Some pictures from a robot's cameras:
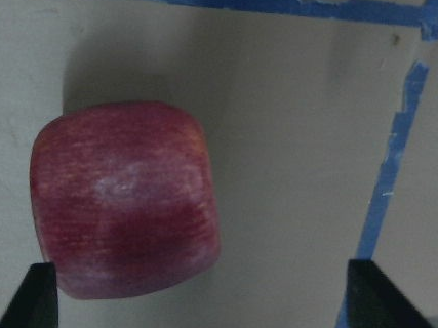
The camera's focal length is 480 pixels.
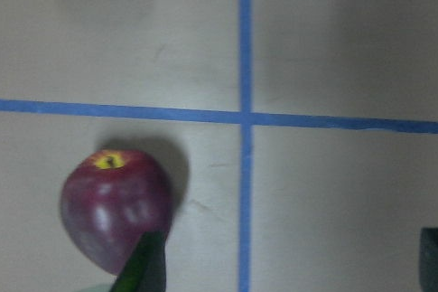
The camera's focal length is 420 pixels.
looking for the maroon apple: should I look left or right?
left
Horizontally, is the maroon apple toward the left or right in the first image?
left
